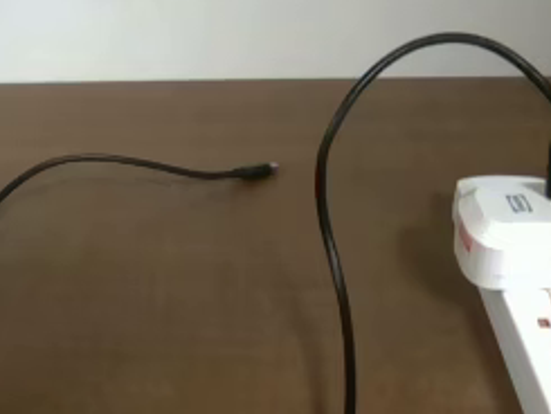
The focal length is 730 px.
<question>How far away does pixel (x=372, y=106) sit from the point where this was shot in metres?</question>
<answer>0.584</answer>
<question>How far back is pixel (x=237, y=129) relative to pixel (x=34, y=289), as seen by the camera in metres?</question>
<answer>0.160</answer>
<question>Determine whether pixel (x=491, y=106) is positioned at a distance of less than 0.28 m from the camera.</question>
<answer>Nope</answer>
